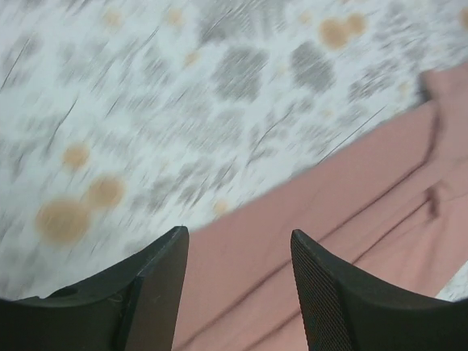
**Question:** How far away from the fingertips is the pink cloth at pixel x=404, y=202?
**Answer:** 12.7 in away.

